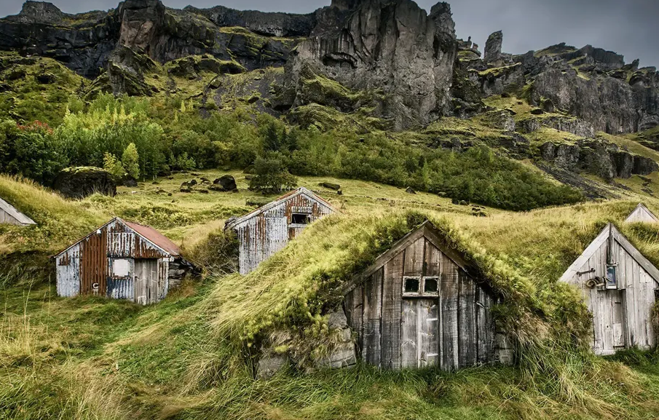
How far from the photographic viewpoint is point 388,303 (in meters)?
7.01

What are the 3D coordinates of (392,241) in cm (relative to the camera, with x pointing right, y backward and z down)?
(136, -719, 70)

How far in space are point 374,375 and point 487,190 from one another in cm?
6425

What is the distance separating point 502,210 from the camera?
59006 millimetres

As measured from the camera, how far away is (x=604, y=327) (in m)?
7.71

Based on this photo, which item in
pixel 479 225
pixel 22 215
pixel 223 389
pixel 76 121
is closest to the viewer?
pixel 223 389

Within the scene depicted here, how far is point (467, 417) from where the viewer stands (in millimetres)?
5410

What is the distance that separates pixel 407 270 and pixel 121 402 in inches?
233

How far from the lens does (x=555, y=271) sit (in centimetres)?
816

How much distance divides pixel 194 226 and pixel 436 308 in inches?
977

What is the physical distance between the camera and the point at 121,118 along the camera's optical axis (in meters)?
72.4

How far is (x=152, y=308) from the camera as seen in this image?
14241 mm

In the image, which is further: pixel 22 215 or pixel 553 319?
pixel 22 215

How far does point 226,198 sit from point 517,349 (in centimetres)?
3822

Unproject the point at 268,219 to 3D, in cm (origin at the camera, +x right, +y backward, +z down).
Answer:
(-327, -1968, 66)

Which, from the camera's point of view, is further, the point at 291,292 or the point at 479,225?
the point at 479,225

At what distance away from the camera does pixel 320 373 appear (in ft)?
20.8

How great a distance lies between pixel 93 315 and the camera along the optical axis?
1335 centimetres

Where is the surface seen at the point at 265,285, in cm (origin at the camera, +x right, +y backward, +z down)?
(-150, -839, 188)

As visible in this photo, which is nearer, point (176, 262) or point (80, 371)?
point (80, 371)

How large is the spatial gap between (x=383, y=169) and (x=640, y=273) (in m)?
60.5

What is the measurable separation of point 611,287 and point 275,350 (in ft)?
26.9

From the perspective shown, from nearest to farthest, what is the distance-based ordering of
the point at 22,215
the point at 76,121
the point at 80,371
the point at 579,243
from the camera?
the point at 80,371
the point at 579,243
the point at 22,215
the point at 76,121
